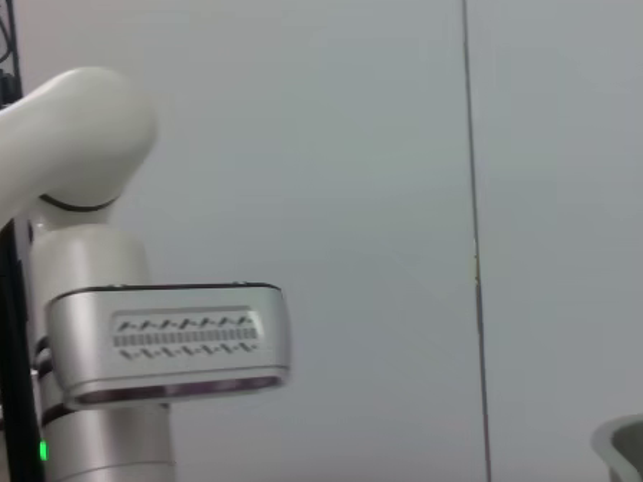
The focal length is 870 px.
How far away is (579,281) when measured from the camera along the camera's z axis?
759mm

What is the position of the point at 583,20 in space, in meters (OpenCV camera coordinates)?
(0.224, -0.189, 0.727)

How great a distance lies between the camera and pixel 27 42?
0.746 m

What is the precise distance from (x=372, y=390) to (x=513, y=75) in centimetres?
30.5

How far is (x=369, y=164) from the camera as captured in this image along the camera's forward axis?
2.468ft

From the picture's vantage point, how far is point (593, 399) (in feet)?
2.536

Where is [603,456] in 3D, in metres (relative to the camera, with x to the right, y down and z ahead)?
(0.130, 0.100, 0.398)

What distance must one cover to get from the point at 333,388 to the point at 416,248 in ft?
0.477

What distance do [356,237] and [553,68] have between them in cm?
22.5

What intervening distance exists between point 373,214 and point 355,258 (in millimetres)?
43

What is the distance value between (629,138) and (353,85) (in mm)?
243

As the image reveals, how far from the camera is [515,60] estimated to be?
735 millimetres

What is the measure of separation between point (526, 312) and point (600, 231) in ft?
0.317

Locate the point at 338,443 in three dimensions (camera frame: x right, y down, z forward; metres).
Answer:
(0.015, 0.182, 0.789)

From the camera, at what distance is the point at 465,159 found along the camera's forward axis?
75.0 centimetres

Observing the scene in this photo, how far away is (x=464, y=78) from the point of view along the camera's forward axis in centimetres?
73.8

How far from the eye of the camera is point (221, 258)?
76.9 cm

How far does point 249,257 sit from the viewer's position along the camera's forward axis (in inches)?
30.20
